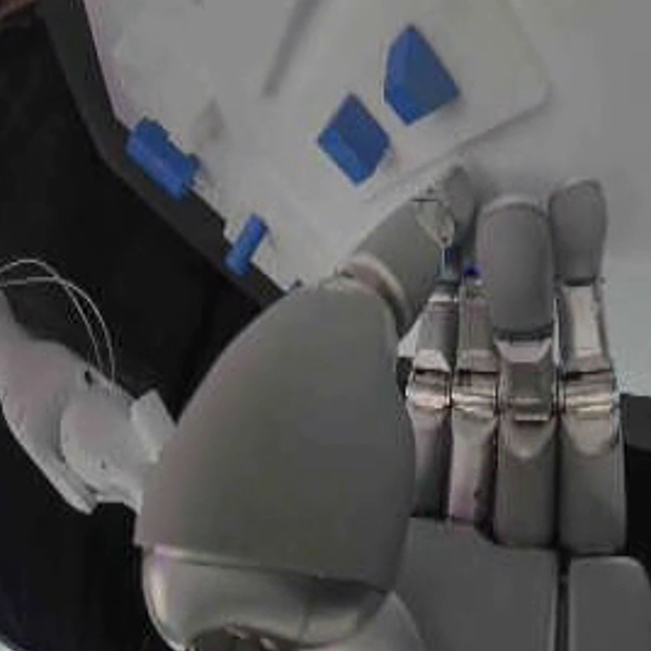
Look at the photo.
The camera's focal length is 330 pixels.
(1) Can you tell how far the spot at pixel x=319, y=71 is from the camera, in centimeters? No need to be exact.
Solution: approx. 11 cm
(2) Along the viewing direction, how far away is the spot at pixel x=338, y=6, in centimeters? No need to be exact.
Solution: approx. 8 cm
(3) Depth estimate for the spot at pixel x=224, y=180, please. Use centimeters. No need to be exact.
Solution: approx. 26 cm
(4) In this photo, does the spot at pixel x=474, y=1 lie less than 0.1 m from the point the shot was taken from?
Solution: yes
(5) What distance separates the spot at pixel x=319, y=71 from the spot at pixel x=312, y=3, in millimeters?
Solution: approx. 24 mm
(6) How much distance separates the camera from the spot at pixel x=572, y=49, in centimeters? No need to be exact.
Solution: approx. 5 cm
